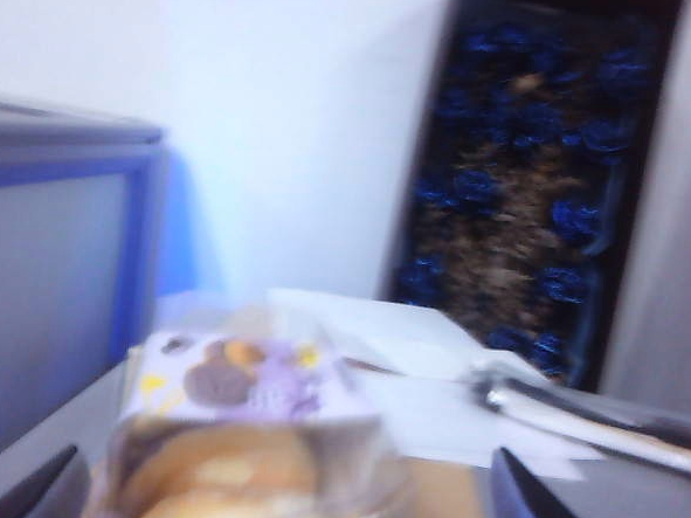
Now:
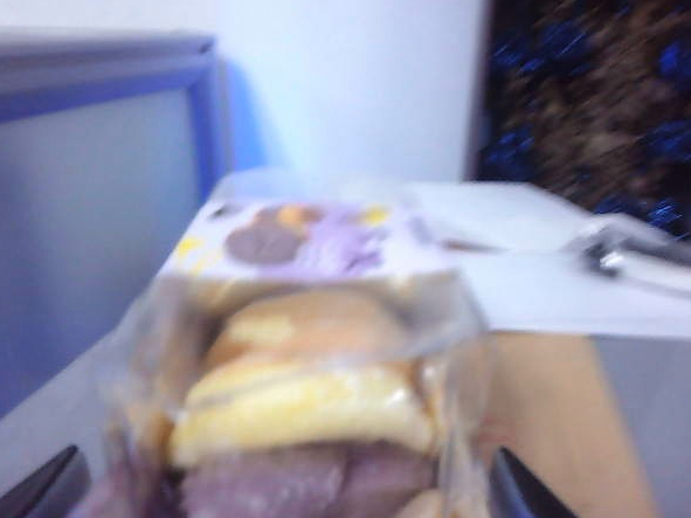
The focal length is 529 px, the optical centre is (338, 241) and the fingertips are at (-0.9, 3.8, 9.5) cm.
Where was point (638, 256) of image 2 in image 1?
[518, 395]
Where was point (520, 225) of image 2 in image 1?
[424, 350]
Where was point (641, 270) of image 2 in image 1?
[519, 409]
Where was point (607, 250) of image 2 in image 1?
[493, 387]
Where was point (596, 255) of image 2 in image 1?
[484, 391]
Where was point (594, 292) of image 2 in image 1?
[480, 425]
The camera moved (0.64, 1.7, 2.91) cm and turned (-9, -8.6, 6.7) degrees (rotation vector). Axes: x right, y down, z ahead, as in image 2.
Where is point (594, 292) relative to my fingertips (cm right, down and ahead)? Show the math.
Match in image 1: (480, 425)
Lens distortion: small
Corrected for the turn = (480, 425) rotated by (9, 8.6, -6.7) degrees = (578, 321)
Parallax in y = 321 - 292 = 29 px
Pixels from centre = 321 - 241 = 80 px
Depth = (focal length * move down - pixels from centre * move ahead) / parallax = (529 * 1.7 - 80 * 2.91) / 29 = (899.3 - 232.8) / 29 = 666.5 / 29 = 23.0 cm
Right of the camera = (x - centre x) * depth / focal length = (594 - 338) * 23.0 / 529 = 11.1 cm
Down from the camera = (y - centre y) * depth / focal length = (292 - 241) * 23.0 / 529 = 2.2 cm
From the fingertips = (right, down, depth) - fingertips = (11.1, 2.2, 23.0) - (-0.9, 3.8, 9.5) = (12.0, -1.6, 13.5) cm
Between the fingers? no
